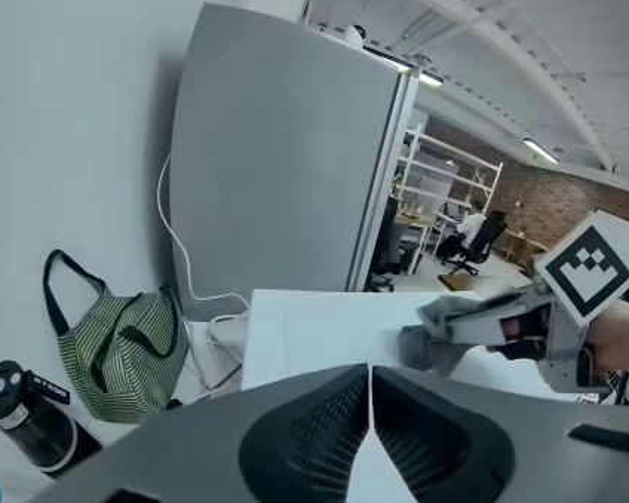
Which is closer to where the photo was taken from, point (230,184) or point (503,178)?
point (230,184)
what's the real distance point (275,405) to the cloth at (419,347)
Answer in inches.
8.4 inches
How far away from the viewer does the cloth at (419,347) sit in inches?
8.9 inches
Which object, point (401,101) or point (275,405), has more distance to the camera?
point (401,101)
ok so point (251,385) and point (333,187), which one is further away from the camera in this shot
point (333,187)
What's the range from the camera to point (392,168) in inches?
22.8 inches
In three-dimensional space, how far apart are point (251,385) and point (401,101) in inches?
26.4 inches
